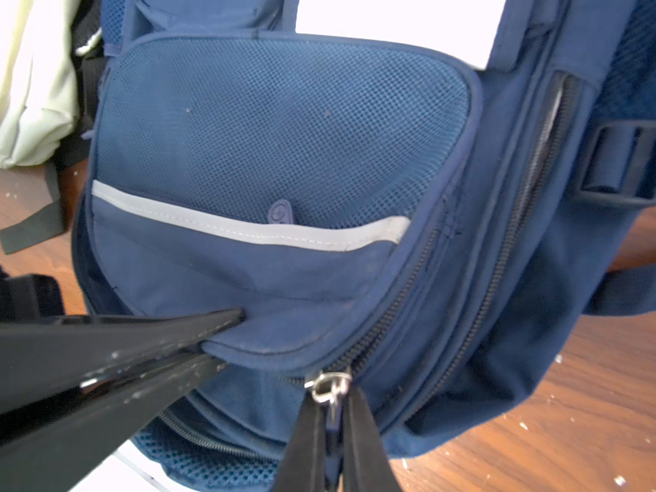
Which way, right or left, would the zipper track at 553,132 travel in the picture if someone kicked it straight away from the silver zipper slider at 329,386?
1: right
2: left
1: right
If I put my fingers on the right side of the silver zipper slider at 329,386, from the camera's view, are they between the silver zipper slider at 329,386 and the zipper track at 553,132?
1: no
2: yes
2: yes
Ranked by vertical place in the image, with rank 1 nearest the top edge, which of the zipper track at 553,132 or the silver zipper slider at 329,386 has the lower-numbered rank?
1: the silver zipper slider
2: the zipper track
2: the zipper track
